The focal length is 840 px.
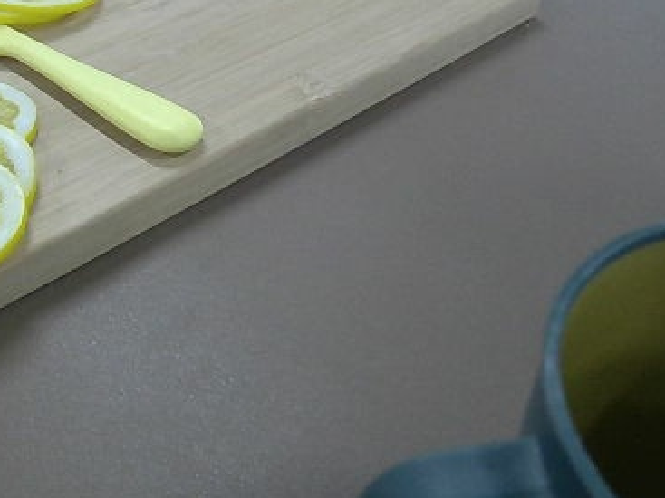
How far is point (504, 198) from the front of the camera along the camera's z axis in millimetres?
301

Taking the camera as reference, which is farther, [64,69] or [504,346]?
[64,69]

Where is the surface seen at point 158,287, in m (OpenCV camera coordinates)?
(-0.054, 0.012, 0.261)

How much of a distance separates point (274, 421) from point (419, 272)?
2.87 inches

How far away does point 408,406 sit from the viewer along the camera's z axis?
0.234 m

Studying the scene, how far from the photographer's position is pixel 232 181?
29.7cm

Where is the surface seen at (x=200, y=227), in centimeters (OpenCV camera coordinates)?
(-4.4, -0.7, 28.2)

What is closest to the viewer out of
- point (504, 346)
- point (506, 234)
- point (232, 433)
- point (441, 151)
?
point (232, 433)

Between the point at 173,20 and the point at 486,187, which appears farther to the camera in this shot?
the point at 173,20

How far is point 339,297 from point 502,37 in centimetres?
18.2

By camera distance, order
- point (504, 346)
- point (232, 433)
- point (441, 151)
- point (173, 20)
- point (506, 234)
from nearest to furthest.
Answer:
point (232, 433) → point (504, 346) → point (506, 234) → point (441, 151) → point (173, 20)

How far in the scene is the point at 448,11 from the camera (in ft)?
1.200

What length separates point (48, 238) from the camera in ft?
0.820

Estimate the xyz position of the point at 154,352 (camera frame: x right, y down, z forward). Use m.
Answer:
(-0.051, 0.030, 0.242)

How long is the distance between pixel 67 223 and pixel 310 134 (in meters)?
0.102

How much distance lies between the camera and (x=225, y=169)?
0.291 metres

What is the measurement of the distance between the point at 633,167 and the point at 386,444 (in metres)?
0.157

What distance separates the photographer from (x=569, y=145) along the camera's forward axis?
326 millimetres

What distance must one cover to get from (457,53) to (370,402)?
187 mm

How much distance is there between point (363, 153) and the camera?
316mm

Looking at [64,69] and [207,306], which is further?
[64,69]

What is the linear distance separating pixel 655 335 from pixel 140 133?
0.184m

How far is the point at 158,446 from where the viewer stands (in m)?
0.220
